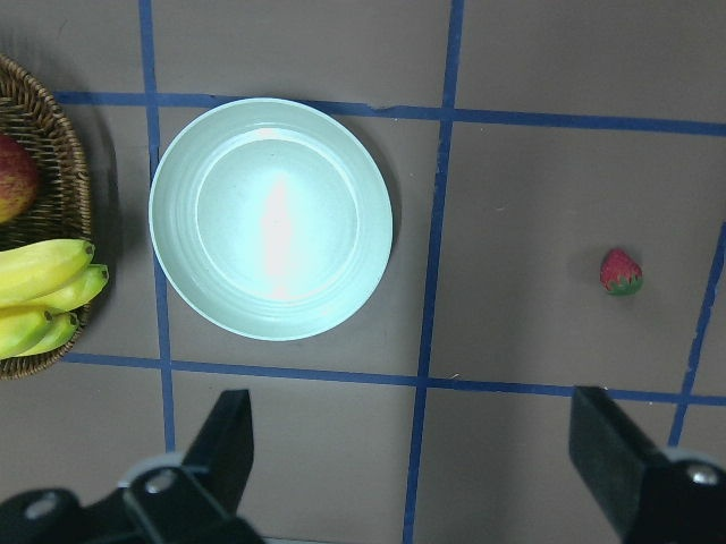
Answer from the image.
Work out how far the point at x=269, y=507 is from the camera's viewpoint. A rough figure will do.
0.54 metres
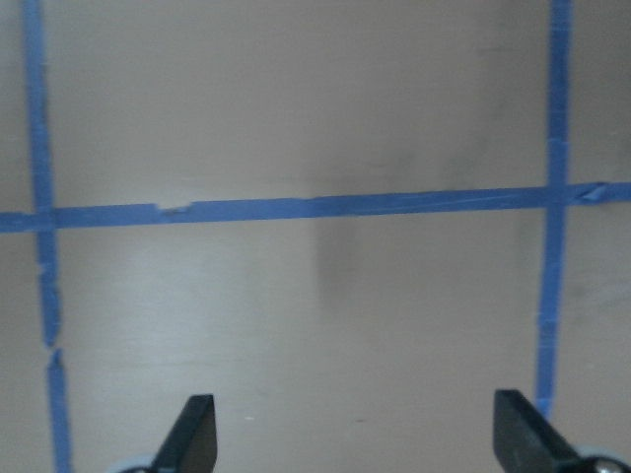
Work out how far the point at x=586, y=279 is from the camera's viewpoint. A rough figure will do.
0.22 metres
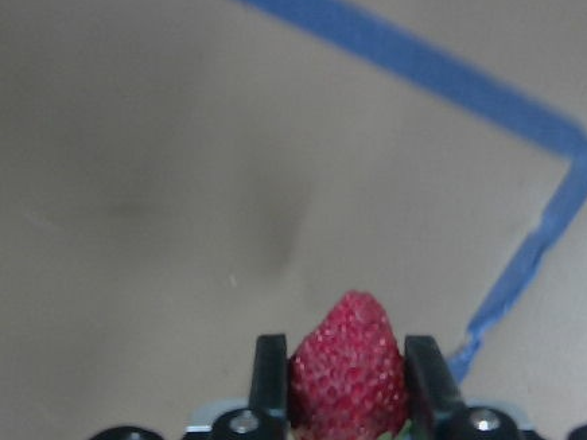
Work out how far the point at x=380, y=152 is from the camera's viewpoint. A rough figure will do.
0.16 metres
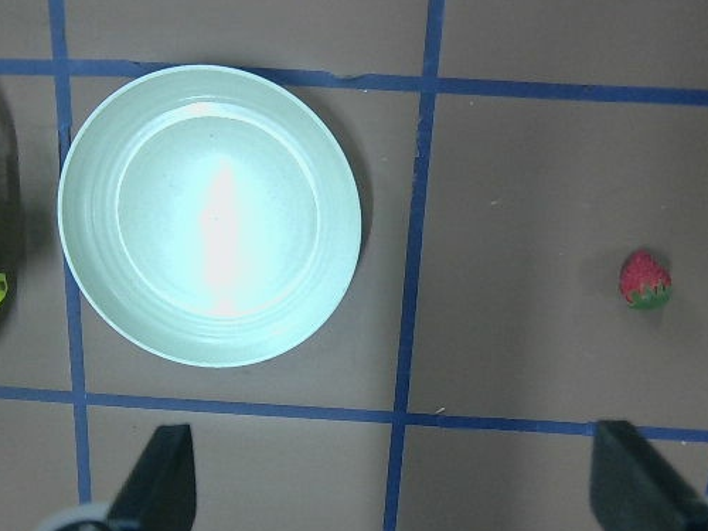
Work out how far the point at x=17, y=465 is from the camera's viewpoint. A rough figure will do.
0.51 metres
